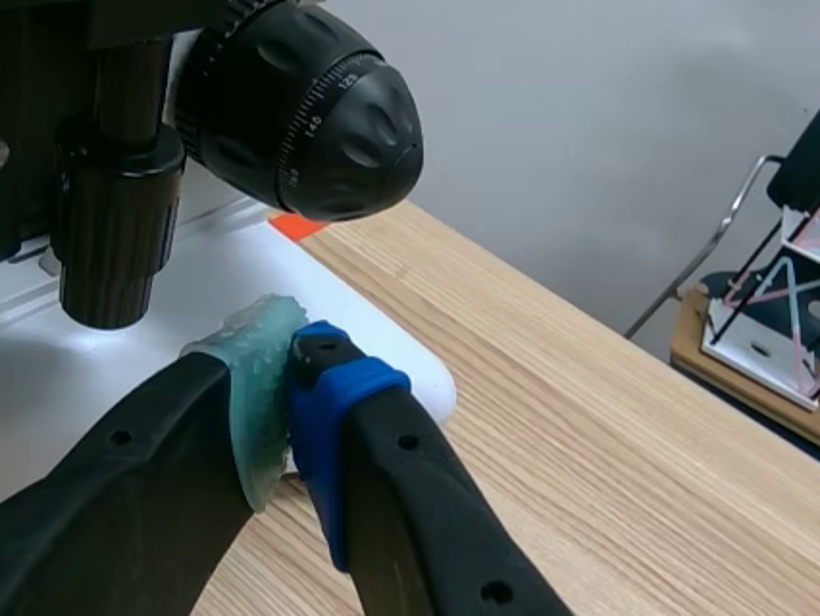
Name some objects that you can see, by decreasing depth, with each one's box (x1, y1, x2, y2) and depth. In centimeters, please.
white plastic bracket: [701, 298, 818, 410]; 95.9 cm
orange object: [269, 214, 327, 243]; 39.5 cm

